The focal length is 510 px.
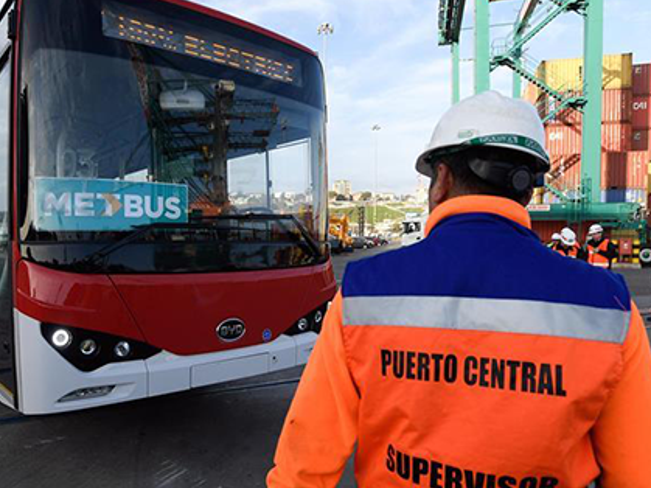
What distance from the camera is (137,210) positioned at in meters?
3.18

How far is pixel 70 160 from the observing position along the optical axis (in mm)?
2971

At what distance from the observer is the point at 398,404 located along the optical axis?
1.21 m

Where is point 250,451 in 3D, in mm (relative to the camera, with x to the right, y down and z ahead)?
(-555, 1524, 3707)

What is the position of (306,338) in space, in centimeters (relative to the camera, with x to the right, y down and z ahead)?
(-16, 74, 404)

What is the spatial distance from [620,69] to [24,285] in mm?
39081

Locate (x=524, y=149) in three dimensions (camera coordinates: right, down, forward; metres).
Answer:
(0.48, -0.23, 1.33)

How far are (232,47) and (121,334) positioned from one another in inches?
88.8

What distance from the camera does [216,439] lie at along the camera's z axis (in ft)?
12.8

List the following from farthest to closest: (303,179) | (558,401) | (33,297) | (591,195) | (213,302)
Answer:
1. (591,195)
2. (303,179)
3. (213,302)
4. (33,297)
5. (558,401)

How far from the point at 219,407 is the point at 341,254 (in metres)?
34.0

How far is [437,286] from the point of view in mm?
1178

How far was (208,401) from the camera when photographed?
4.76 metres

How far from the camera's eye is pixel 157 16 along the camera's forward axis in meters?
3.42

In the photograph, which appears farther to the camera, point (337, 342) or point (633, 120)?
point (633, 120)

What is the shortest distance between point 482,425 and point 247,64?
11.1 feet

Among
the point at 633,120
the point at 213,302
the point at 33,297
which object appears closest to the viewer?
the point at 33,297

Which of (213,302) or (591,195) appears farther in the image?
(591,195)

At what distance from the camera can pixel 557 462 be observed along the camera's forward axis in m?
1.15

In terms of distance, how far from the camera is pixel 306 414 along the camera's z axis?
1.31m

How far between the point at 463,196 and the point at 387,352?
0.43m

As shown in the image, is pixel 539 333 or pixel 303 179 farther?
pixel 303 179

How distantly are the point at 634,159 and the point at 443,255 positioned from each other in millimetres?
38266
